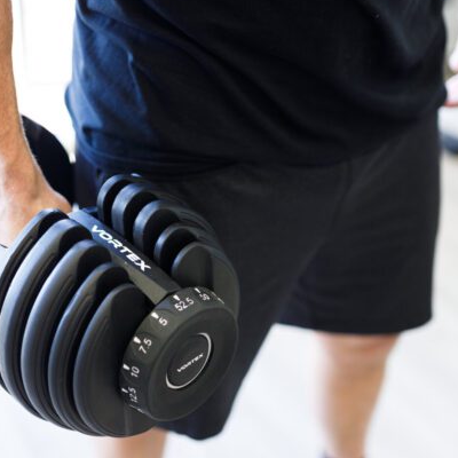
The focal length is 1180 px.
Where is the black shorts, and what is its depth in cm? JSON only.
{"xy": [316, 245], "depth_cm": 120.0}
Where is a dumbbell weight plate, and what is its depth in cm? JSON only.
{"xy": [26, 299], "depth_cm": 96.1}
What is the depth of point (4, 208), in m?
1.023
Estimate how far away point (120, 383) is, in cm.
98.7
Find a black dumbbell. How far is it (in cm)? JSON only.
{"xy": [64, 284], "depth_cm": 95.0}
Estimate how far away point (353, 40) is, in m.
1.062
